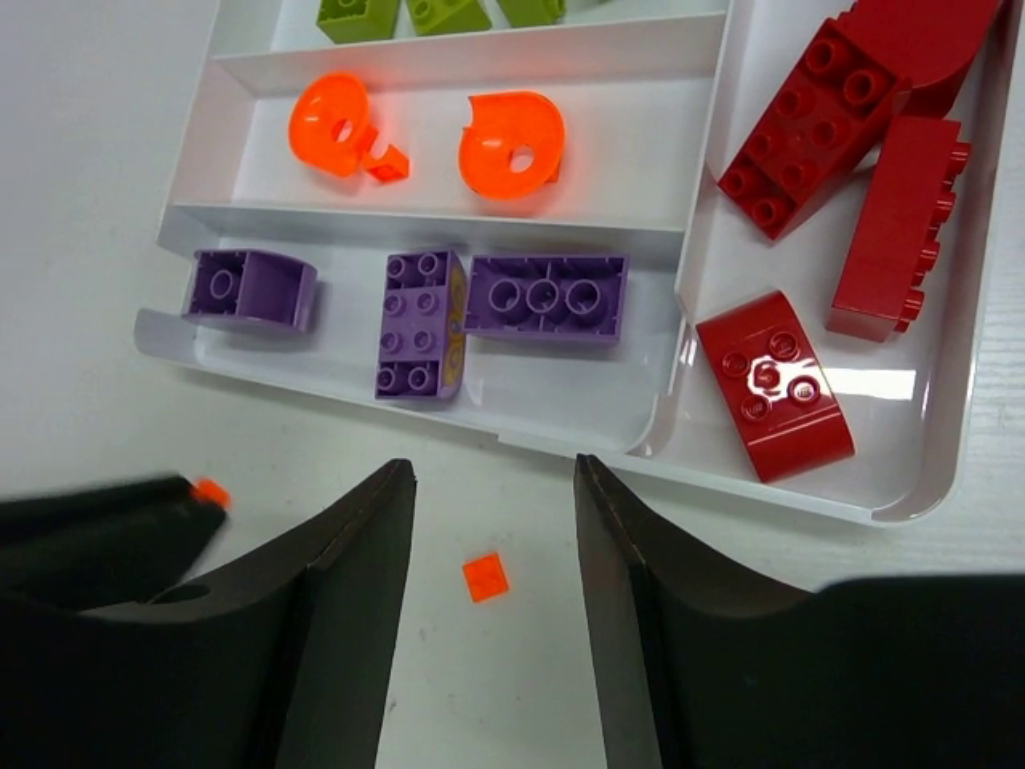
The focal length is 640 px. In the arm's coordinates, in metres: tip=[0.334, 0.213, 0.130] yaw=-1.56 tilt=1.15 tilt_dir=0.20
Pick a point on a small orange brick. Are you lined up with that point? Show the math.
Small orange brick: pixel (486, 575)
Where the gripper would land, going straight down: (611, 496)
Gap right in the picture ≈ -0.054 m
Gap up in the picture ≈ -0.029 m
Picture right, in the arm's axes = (cos(yaw), sin(yaw)) = (cos(-1.56), sin(-1.56)) = (0.011, -1.000)
Picture up, in the arm's axes = (-sin(yaw), cos(yaw)) = (1.000, 0.011)
Move = gap right × picture right + gap up × picture up = -0.054 × (0.011, -1.000) + (-0.029) × (1.000, 0.011) = (-0.030, 0.054) m
Target = tip + move = (0.334, 0.213) + (-0.030, 0.054) = (0.304, 0.267) m
Length of the move = √((-0.030)² + 0.054²) = 0.062 m
Lined up (within 0.02 m)? 0.062 ≥ 0.02, so no
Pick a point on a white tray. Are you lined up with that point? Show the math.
White tray: pixel (678, 87)
Where the gripper would land, going straight down: (611, 496)
Gap right in the picture ≈ 0.039 m
Gap up in the picture ≈ 0.162 m
Picture right, in the arm's axes = (cos(yaw), sin(yaw)) = (cos(-1.56), sin(-1.56)) = (0.011, -1.000)
Picture up, in the arm's axes = (-sin(yaw), cos(yaw)) = (1.000, 0.011)
Move = gap right × picture right + gap up × picture up = 0.039 × (0.011, -1.000) + 0.162 × (1.000, 0.011) = (0.162, -0.037) m
Target = tip + move = (0.334, 0.213) + (0.162, -0.037) = (0.496, 0.176) m
Length of the move = √(0.162² + (-0.037)²) = 0.166 m
Lined up (within 0.02 m)? 0.166 ≥ 0.02, so no
